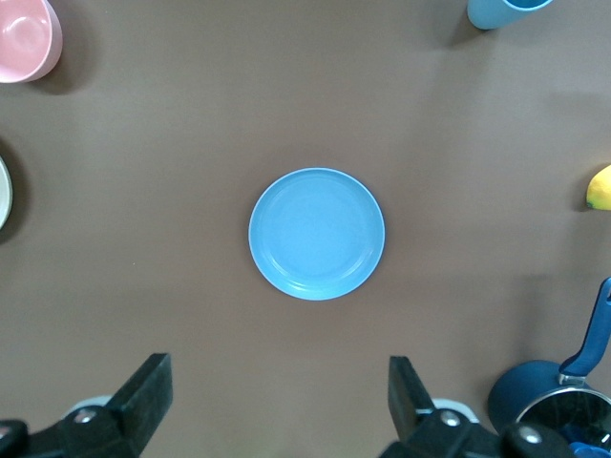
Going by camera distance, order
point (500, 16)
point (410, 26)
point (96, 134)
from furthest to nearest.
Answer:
point (96, 134) → point (410, 26) → point (500, 16)

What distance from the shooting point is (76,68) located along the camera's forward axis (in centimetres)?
51.9

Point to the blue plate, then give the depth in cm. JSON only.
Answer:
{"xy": [317, 234], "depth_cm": 55.5}

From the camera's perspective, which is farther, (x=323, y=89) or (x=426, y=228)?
(x=426, y=228)

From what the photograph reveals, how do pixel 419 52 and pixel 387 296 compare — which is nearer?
pixel 419 52

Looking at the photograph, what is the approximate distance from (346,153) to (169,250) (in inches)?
12.07

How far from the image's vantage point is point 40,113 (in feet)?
1.74

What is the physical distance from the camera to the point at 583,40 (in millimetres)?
502

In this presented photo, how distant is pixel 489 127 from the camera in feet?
1.73

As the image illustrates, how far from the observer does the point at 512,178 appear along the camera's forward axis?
54.0 cm

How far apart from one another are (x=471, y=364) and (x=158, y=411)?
0.58 m

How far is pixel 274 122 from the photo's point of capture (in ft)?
1.74

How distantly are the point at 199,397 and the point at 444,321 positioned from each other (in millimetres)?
425

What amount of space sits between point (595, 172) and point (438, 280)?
0.27 m

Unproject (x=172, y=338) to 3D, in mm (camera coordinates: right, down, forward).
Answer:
(-221, 175, 599)

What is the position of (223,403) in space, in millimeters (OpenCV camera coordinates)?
(-142, 292, 621)

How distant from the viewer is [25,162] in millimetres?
546

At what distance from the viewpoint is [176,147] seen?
538mm
